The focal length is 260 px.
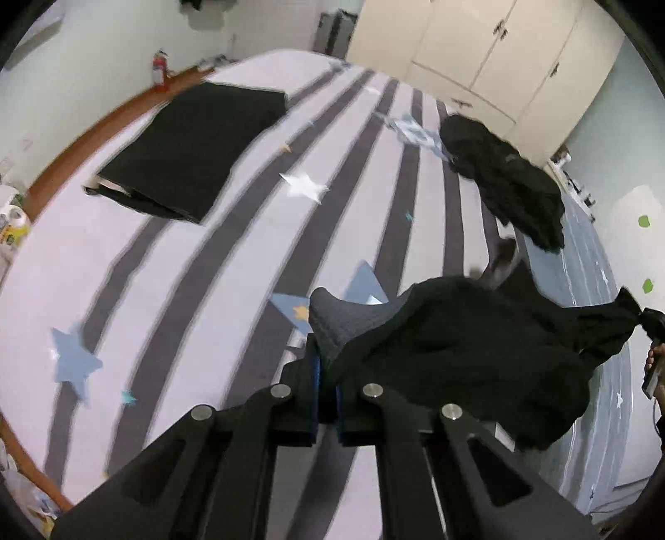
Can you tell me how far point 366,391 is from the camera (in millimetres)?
76

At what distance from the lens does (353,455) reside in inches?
8.24

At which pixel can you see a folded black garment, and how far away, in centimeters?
[195,146], 36.2 centimeters

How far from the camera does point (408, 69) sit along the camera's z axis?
116.3cm

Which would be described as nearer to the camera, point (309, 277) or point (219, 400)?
point (219, 400)

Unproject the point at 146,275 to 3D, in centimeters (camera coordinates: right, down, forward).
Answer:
(-21.5, 0.7, 25.3)

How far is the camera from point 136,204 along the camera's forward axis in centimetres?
29.6

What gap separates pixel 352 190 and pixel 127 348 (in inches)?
15.45

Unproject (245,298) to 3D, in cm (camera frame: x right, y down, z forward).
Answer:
(-8.8, 3.2, 27.0)

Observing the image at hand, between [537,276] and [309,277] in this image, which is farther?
[537,276]

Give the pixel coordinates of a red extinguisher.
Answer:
(159, 73)

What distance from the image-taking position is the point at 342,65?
78.9 cm

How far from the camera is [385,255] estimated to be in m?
0.35

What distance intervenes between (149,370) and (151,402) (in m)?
0.03

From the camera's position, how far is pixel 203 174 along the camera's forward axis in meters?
0.34

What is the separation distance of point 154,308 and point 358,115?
60.0cm

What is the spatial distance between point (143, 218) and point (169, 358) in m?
0.20

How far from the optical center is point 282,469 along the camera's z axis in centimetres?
19.0

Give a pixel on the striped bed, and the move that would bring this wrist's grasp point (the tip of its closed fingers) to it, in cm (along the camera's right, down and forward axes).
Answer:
(208, 270), offset (-13.6, -3.4, 14.5)

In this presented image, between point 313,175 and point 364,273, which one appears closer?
point 364,273
